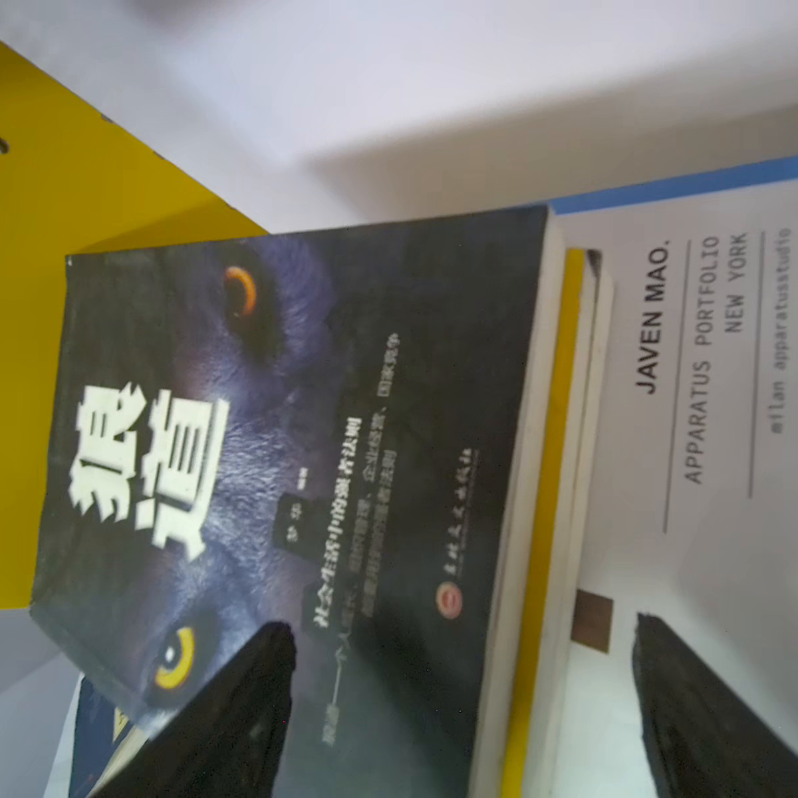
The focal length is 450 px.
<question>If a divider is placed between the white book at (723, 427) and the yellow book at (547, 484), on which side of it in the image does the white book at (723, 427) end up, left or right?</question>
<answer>Right</answer>
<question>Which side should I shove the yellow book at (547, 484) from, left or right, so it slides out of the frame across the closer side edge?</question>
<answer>Left</answer>
